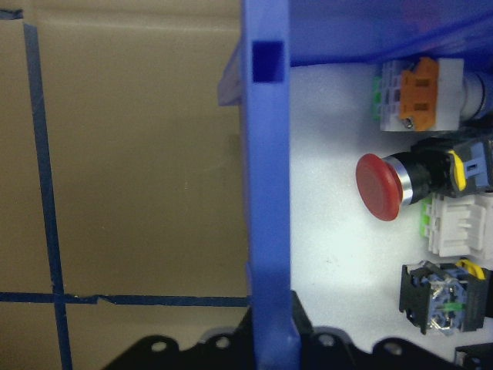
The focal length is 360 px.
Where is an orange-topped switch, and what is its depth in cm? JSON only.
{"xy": [420, 81], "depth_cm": 21.9}
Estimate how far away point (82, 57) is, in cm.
27.3
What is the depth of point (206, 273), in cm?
32.0
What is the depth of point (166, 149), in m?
0.292
